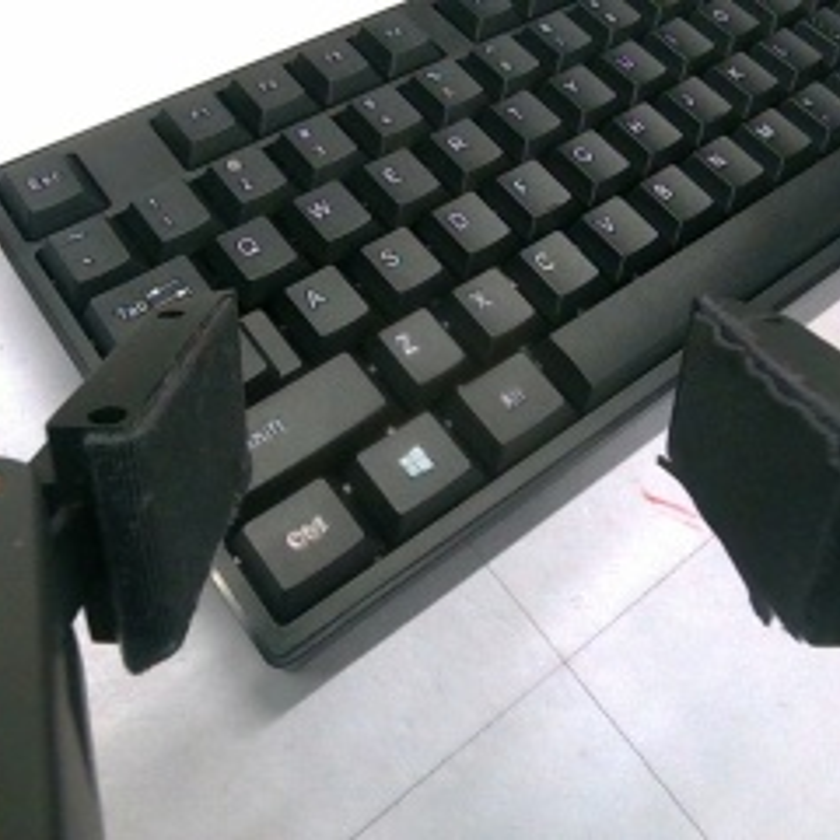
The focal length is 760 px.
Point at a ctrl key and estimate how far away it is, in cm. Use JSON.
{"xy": [302, 547], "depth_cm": 13.1}
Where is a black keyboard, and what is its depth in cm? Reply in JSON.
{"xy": [467, 187], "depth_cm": 17.5}
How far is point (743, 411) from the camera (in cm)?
9.2
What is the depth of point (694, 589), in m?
0.15
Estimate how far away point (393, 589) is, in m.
0.13
